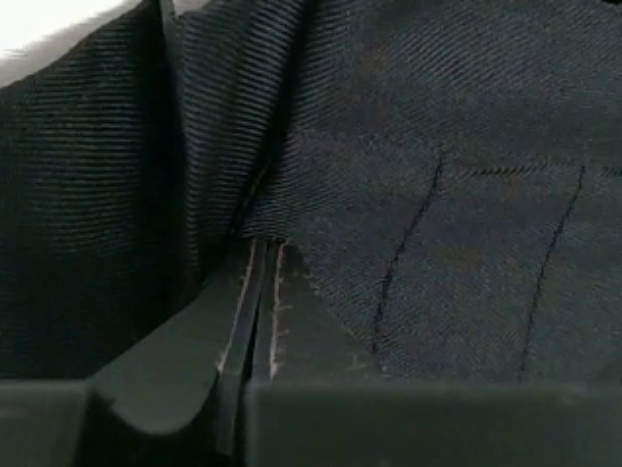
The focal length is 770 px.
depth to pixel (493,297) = 194 mm.
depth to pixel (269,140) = 142 mm.
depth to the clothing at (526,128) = 171 mm.
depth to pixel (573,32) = 162 mm.
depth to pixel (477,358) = 202 mm.
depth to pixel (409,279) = 176 mm.
